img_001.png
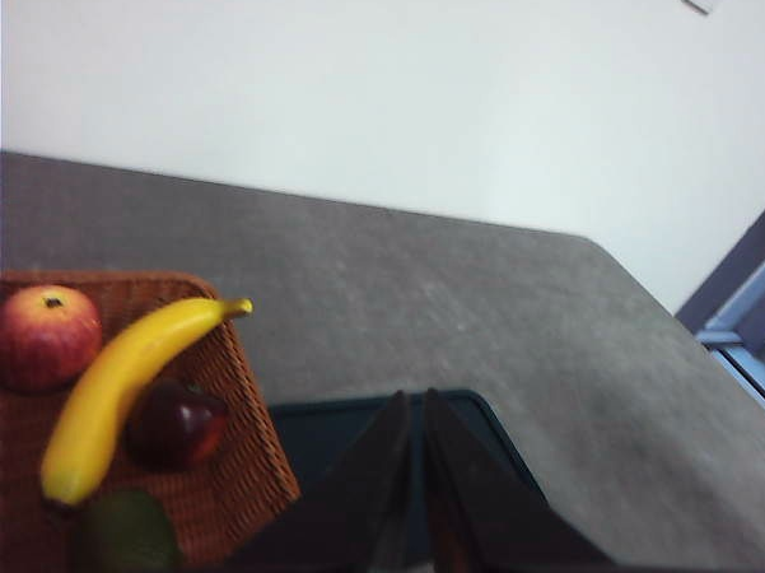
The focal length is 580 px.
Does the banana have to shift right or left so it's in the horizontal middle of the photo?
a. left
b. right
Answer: b
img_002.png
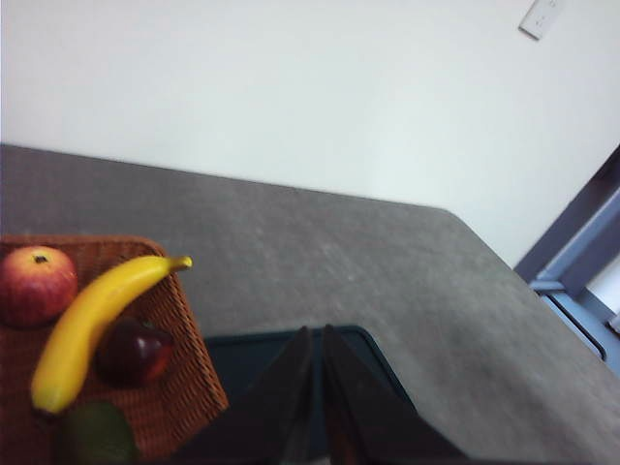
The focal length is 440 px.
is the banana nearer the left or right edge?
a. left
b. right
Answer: a
